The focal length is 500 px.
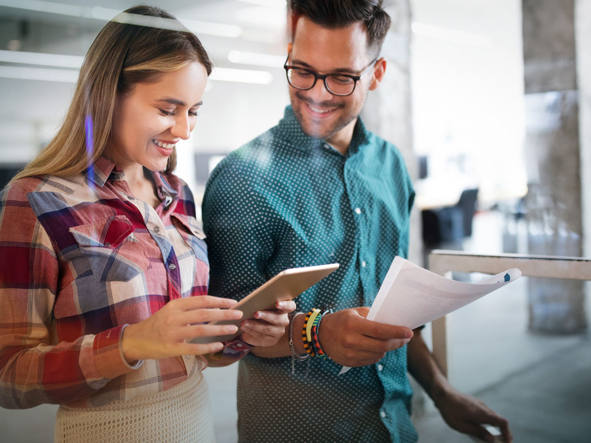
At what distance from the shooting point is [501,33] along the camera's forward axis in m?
2.90

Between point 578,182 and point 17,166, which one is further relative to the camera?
point 578,182

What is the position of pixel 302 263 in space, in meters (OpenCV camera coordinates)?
(0.01, 0.09, 1.07)

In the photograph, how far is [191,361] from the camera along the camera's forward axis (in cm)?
85

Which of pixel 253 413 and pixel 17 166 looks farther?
pixel 253 413

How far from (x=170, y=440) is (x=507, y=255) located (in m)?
0.87

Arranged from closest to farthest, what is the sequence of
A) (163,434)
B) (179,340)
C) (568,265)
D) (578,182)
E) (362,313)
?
(179,340)
(163,434)
(362,313)
(568,265)
(578,182)

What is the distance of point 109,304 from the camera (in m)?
0.73

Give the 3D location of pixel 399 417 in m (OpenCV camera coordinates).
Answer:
(0.24, 0.46, 1.18)

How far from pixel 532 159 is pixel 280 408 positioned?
7.79 ft

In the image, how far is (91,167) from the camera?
76cm

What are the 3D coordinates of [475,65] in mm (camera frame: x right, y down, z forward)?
(1099, -955, 3064)

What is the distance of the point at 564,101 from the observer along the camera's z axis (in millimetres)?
2839

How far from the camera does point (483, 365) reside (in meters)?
2.67

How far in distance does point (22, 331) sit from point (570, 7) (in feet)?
10.3

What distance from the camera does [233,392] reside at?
3.96 feet

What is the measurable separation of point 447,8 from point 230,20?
7.26 feet

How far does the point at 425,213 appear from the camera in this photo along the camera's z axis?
170 inches

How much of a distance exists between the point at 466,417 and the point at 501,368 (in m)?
1.51

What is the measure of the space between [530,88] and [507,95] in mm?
128

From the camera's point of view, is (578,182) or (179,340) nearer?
(179,340)

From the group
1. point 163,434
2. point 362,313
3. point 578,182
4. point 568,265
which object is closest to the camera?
point 163,434

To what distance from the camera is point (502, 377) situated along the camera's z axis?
8.36ft
